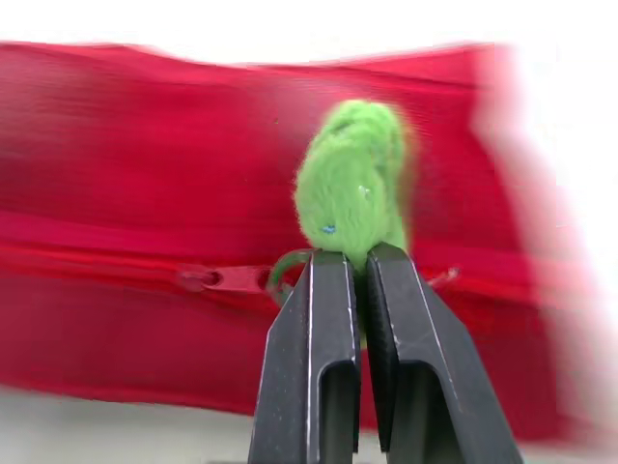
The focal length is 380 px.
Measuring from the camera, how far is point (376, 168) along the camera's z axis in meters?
0.089

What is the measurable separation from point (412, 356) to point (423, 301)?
0.042 feet

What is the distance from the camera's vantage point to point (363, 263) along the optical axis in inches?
3.22

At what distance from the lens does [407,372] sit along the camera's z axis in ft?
0.189

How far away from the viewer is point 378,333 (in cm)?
6.7

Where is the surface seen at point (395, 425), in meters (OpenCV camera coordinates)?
(0.015, 0.033, 0.064)

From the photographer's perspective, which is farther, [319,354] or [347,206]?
[347,206]

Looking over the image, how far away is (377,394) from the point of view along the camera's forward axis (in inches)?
2.68

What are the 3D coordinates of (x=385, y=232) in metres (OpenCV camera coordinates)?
(0.017, 0.000, 0.086)

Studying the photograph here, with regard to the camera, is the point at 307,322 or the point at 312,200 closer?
the point at 307,322

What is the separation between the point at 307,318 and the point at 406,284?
20 mm

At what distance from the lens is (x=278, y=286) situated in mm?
101

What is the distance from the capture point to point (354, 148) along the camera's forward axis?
0.286 ft

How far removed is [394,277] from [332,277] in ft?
0.039

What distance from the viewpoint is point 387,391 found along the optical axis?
0.202 feet

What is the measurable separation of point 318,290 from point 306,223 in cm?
2.4

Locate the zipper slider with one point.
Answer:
(208, 279)

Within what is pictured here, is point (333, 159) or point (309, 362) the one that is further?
point (333, 159)
